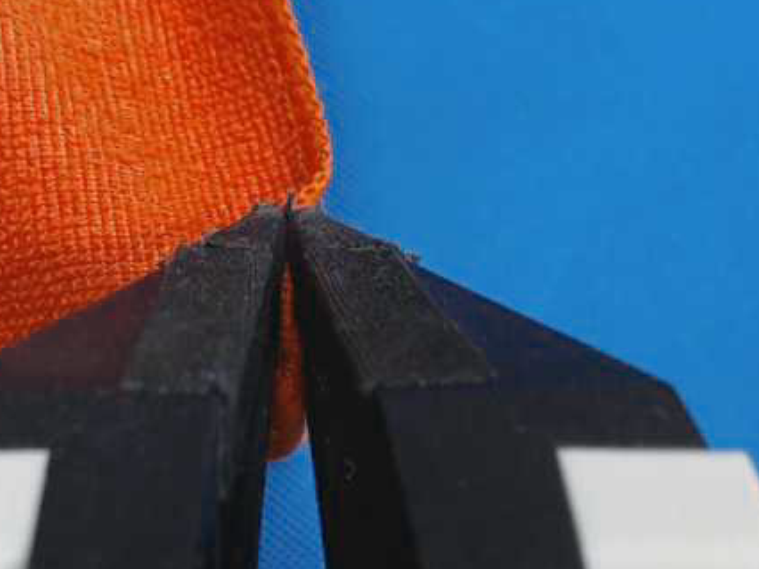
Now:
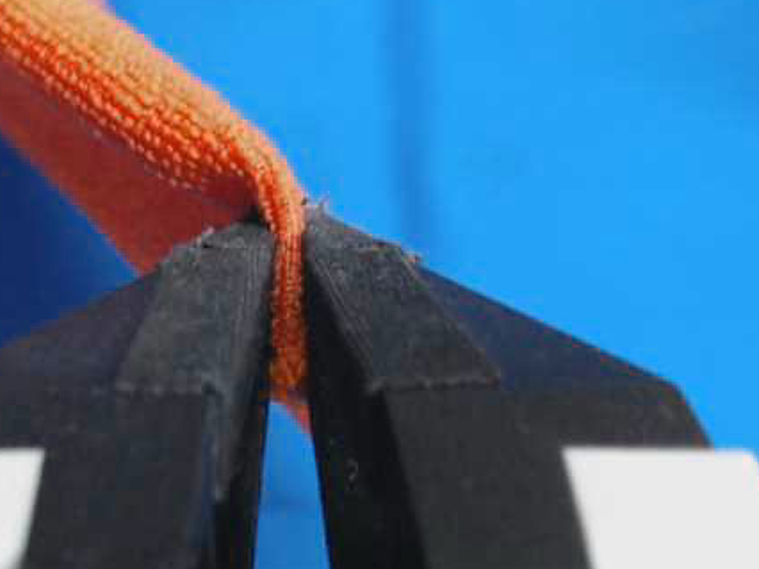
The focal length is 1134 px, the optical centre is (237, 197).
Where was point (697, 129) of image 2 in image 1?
out of view
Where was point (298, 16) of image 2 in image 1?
out of view
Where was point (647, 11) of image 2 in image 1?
out of view
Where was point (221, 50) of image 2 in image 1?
out of view
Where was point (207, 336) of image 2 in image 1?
on the gripper
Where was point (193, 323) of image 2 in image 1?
on the gripper
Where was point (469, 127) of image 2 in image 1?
out of view
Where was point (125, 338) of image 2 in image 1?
on the gripper
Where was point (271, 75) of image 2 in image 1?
out of view
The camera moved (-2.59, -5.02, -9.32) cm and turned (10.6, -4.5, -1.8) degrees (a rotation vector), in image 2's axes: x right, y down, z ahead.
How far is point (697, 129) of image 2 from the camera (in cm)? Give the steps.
Match in image 1: out of view, so can't triangulate
Depth by eye ≈ 36.6 cm
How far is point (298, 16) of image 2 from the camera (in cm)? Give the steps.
Match in image 1: out of view, so can't triangulate
Depth by eye ≈ 36.3 cm
